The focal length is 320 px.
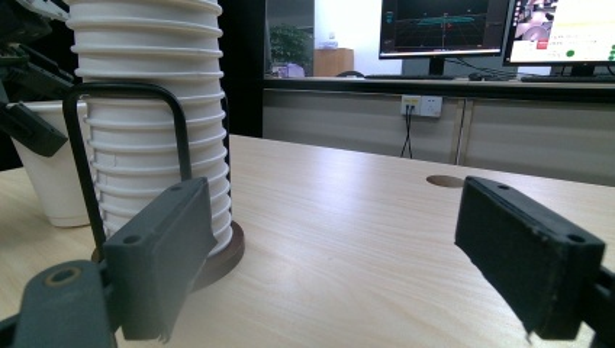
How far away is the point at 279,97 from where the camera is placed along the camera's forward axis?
1768 mm

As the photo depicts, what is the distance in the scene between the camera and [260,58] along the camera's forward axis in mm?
1437

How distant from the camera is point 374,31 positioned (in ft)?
13.459

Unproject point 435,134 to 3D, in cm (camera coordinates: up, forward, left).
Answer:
(17.3, 138.9, -56.8)

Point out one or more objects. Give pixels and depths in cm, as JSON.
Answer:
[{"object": "single cup", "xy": [47, 174], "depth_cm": 26.5}]

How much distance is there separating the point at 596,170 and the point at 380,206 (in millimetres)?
1237

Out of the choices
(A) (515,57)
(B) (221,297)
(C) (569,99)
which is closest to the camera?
(B) (221,297)

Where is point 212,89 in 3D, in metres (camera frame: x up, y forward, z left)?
(0.054, 0.201, 0.061)

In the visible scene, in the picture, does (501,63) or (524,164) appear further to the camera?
(501,63)

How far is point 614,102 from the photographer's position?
1.042 metres

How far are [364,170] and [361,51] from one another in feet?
13.862

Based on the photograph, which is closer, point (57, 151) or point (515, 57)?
point (57, 151)

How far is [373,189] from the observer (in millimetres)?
377

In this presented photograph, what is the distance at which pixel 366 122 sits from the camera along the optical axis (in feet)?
5.062

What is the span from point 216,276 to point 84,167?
0.106 meters

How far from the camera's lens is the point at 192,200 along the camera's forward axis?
88 mm

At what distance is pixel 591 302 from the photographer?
6.5 cm

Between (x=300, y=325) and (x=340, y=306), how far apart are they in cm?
2.7
